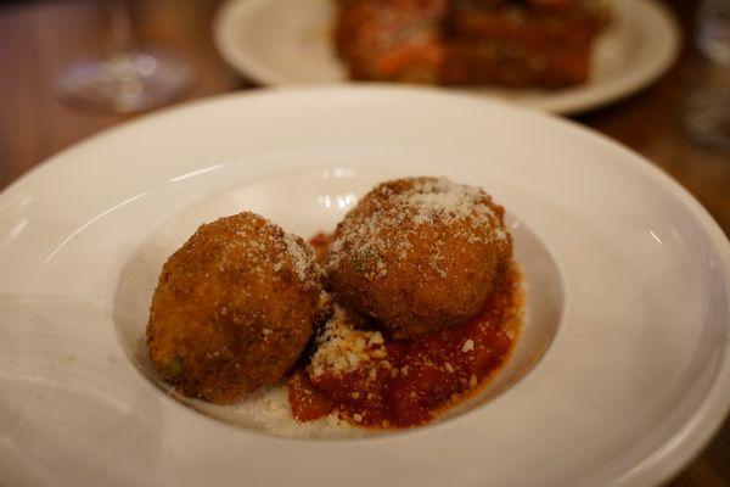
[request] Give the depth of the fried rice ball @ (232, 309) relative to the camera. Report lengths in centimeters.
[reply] 35 cm
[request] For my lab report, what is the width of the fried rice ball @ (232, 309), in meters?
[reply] 0.06 m
